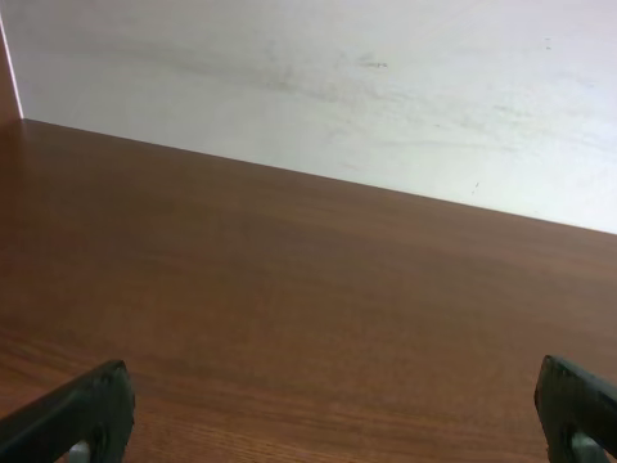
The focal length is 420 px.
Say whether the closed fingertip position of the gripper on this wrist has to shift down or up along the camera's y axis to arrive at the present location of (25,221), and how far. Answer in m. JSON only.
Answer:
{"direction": "up", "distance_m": 0.044}

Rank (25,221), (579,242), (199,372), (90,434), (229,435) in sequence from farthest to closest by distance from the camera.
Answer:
(579,242) → (25,221) → (199,372) → (229,435) → (90,434)

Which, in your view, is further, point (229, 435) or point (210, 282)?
point (210, 282)

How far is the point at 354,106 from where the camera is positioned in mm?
585

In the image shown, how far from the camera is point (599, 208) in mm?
580

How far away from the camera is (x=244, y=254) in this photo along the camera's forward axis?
1.440ft

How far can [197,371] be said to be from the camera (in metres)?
0.30

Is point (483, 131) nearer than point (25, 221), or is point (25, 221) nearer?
point (25, 221)

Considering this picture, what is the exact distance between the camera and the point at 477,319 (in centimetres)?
38.8

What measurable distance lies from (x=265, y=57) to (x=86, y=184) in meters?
0.28

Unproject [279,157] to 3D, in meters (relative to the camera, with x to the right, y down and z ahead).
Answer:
(-0.043, -0.112, 0.641)

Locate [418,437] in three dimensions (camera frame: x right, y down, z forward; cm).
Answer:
(7.4, 13.9, 27.5)

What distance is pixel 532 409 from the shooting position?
30.4cm

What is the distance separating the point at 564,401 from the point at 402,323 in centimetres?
29.9

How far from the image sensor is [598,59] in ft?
1.63

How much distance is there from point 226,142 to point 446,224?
34.8 cm

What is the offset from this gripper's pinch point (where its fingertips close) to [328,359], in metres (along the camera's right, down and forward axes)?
(0.010, 0.066, 0.232)

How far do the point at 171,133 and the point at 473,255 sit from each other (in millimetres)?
477

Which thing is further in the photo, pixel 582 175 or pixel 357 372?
pixel 582 175

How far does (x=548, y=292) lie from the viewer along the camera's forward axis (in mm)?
440

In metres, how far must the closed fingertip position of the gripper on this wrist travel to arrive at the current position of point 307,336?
0.26

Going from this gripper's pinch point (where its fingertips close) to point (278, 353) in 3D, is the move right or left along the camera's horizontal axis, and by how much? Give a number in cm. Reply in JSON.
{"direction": "left", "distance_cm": 2.9}

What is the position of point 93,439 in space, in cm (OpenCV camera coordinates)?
(-4.2, 4.1, 8.4)

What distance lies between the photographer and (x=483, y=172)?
0.59 meters

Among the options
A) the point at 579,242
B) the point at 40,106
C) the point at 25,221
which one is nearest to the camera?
the point at 25,221

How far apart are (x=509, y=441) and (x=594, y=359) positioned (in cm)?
14.7

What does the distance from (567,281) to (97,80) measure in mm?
703
